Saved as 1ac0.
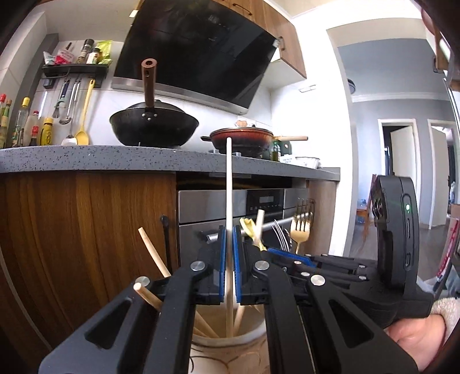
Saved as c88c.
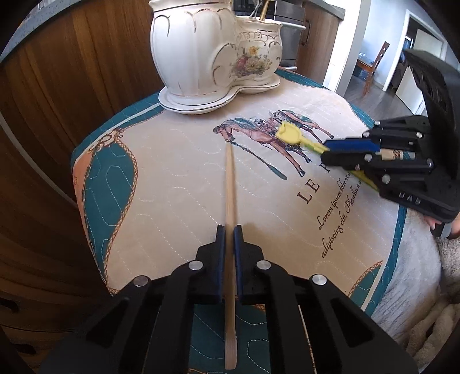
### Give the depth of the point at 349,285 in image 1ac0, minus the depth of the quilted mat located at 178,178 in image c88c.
-2.8 in

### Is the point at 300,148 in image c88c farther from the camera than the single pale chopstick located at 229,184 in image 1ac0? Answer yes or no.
yes

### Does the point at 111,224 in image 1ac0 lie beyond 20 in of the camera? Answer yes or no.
no

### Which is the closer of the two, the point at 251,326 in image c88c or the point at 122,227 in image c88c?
the point at 251,326 in image c88c

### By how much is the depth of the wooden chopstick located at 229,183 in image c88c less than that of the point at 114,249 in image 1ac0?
5.5 in

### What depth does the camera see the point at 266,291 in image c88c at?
2.5 in

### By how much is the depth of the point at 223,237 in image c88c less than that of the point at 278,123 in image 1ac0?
49.5 in

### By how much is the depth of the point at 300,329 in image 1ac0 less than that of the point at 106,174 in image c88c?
4.3 in

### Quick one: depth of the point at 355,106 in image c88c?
9.6 in

